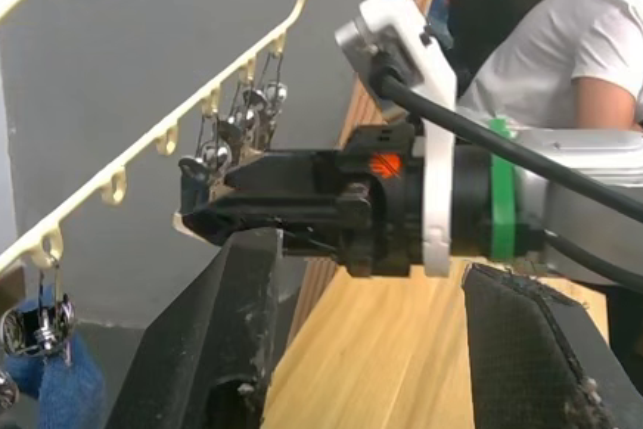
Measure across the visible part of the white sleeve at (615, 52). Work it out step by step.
Physical span ≈ 11.3 cm
Edge pixels: (607, 80), (629, 9)
Span in pixels = √((629 − 607)² + (80 − 9)²) = 74 px
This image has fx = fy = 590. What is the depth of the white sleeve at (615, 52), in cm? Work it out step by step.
Distance from the camera = focal length × physical span / span in pixels = 590 × 11.3 / 74 = 90.1 cm
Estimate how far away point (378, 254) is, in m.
0.230
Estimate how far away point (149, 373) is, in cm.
6.6
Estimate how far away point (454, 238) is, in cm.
22.4
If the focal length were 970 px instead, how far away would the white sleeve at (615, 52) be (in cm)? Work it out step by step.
Distance from the camera = focal length × physical span / span in pixels = 970 × 11.3 / 74 = 148.1 cm
